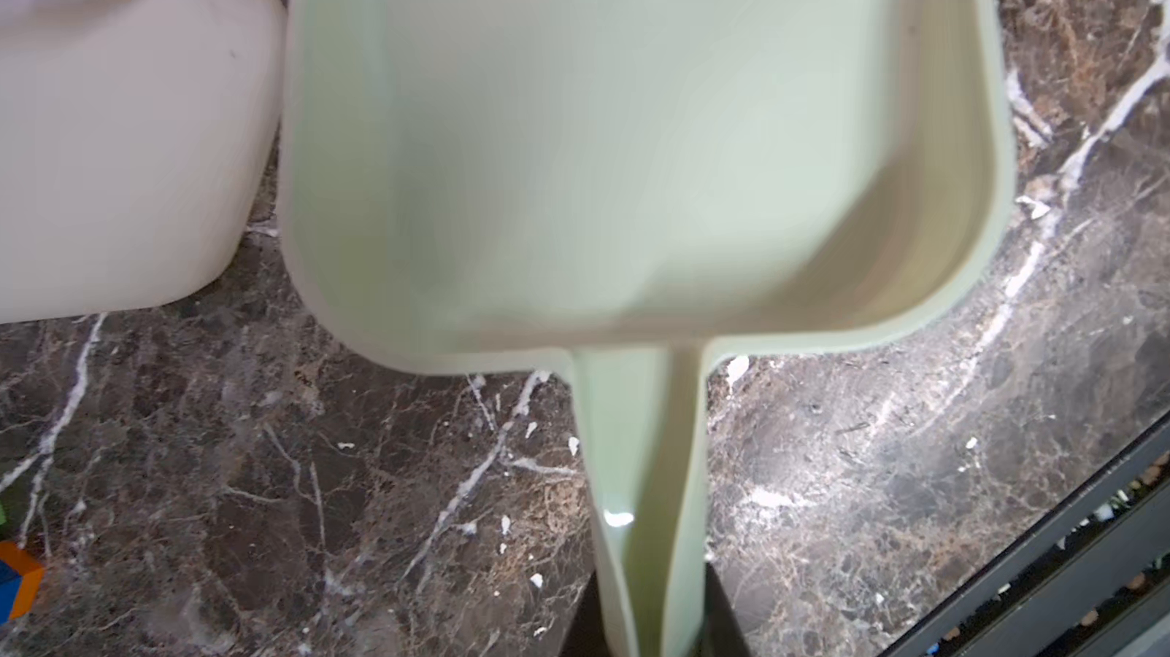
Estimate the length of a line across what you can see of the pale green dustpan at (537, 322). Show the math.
Physical size ~ 9.2 cm
Edges: (322, 322), (924, 322)
Size in the image = 924 - 322 = 602 px
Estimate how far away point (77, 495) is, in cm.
29.5
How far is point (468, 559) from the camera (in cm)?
25.8
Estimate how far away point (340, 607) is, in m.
0.271
